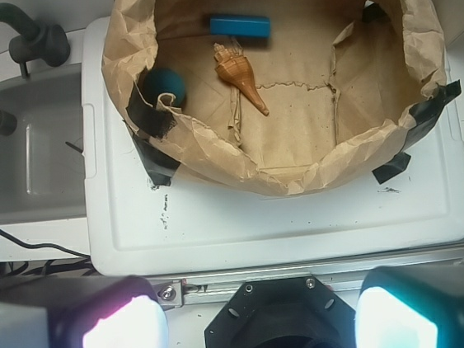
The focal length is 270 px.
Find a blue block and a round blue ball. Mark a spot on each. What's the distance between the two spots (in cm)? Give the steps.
Blue block: at (240, 26), depth ≈ 26.9 cm
Round blue ball: at (166, 85), depth ≈ 27.2 cm
Offset across the image ≈ 9.6 cm
Depth offset = 27.2 - 26.9 = 0.3 cm
Total distance = √(offset across the image² + depth offset²) = √(9.6² + 0.3²) = 9.6 cm
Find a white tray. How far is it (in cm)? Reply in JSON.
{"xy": [272, 227], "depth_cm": 28.3}
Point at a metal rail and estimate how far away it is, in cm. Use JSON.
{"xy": [346, 271], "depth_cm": 27.9}
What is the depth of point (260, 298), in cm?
25.8
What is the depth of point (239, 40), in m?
0.296
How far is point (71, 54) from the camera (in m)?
0.313
